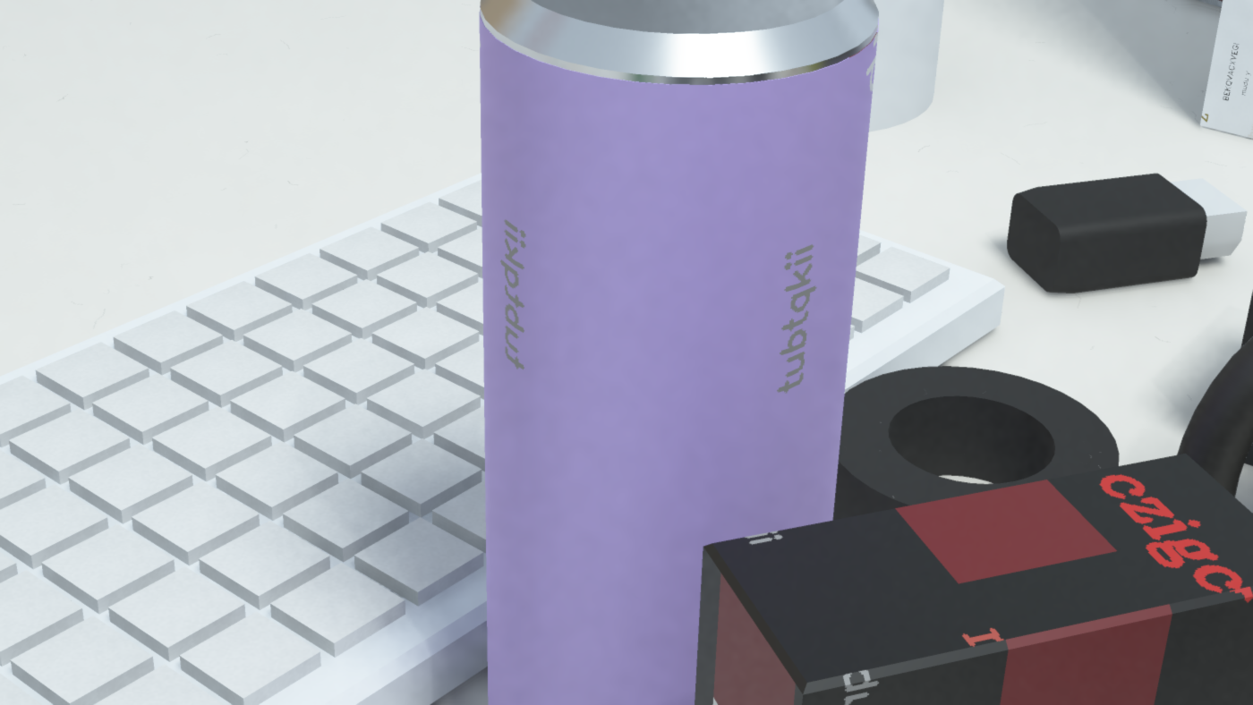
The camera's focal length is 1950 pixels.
[request] What's the camera depth reading for the plug located at <1120, 232>?
[reply] Roughly 46.4 centimetres.
[request] What's the distance from my viewpoint to point <54, 649>?
[reply] Roughly 31.6 centimetres.
[request] which of point <570, 123> and point <56, 466> does the camera see from farther away
[reply] Point <56, 466>.
[request] Report the depth value at point <851, 284>.
[reply] Roughly 27.0 centimetres.
[request] What's the range from the camera to point <334, 656>?
[reply] Roughly 32.1 centimetres.
[request] In this picture, how far from the camera is point <496, 596>?
[reply] Roughly 29.4 centimetres.
[request] Is point <798, 77> less than 59 centimetres from the camera? Answer yes or no.
[reply] Yes.
